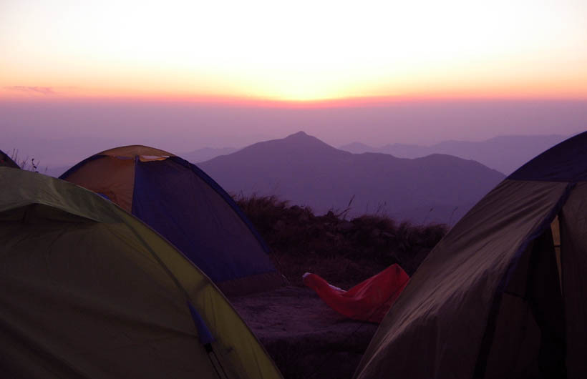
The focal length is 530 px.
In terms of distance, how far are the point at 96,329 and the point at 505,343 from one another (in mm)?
3024

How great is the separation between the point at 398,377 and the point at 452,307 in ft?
1.94

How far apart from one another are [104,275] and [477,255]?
2416 mm

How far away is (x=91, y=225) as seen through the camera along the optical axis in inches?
137

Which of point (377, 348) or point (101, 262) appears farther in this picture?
point (377, 348)

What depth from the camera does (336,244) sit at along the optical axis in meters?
9.95

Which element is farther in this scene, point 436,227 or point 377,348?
point 436,227

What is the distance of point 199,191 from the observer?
24.0 ft

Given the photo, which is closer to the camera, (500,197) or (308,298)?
(500,197)

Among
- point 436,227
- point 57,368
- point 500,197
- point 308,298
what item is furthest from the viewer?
point 436,227

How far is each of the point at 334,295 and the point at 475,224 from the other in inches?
97.6

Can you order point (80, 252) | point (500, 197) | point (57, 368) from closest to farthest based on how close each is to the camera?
point (57, 368)
point (80, 252)
point (500, 197)

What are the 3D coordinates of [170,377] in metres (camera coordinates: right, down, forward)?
(-0.71, 1.09, 3.09)

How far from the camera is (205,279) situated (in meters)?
3.89

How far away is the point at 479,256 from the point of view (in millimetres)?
3557

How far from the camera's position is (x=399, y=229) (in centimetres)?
1040

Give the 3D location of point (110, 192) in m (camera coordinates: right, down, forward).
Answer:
(-2.34, 0.03, 6.86)

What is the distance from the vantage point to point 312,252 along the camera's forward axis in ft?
31.8

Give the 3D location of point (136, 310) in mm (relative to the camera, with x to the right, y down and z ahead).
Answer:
(-943, 728, 3209)

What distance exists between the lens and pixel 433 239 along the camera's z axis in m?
10.0

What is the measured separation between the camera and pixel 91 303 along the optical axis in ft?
9.99

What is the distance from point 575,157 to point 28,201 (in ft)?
11.7

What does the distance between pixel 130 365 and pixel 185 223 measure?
4.06 meters
